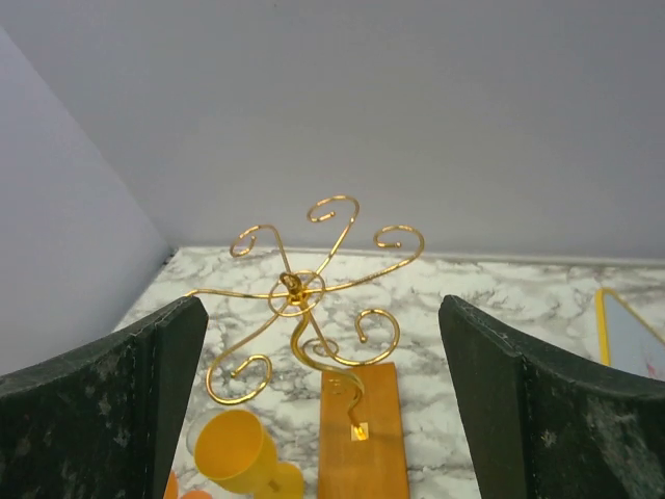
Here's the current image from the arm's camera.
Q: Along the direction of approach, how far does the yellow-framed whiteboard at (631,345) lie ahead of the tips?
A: About 9.1 centimeters, forward only.
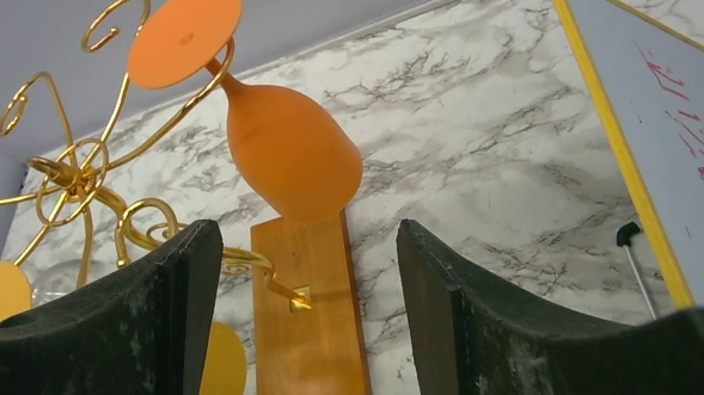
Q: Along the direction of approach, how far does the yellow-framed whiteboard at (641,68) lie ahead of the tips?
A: About 14.4 centimeters, forward only.
